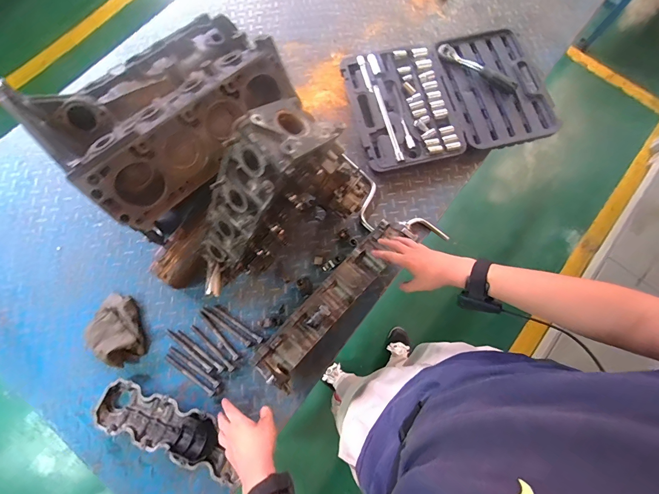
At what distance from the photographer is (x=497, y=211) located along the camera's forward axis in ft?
5.757

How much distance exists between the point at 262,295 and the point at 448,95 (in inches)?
30.55

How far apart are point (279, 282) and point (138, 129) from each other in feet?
1.436

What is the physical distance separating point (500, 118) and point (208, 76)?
799 mm

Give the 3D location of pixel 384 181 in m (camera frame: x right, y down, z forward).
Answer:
(0.154, -0.185, 0.919)

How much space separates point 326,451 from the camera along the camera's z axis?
1.357 m

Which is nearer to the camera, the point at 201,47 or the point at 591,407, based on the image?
the point at 591,407

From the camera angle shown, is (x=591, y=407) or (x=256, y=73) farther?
(x=256, y=73)

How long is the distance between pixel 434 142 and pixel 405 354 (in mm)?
895

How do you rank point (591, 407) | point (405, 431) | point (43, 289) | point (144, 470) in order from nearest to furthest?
point (591, 407), point (405, 431), point (144, 470), point (43, 289)

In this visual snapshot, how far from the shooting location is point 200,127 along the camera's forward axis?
1.951 feet

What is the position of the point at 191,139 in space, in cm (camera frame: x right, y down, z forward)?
(-25.1, -19.6, 59.5)

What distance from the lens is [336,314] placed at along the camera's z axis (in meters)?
0.681

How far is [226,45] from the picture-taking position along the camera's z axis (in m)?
0.679

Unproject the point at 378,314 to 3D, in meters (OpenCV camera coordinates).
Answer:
(0.226, 0.313, 1.515)

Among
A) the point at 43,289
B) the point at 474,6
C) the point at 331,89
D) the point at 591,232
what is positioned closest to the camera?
the point at 43,289

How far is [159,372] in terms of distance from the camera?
2.476ft

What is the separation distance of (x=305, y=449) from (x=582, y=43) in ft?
9.007

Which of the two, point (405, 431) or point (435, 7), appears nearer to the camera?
point (405, 431)

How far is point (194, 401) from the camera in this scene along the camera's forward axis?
73.1cm

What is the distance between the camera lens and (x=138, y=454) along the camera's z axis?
702 millimetres

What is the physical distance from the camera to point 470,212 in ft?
5.739

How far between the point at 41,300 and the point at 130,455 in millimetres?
432
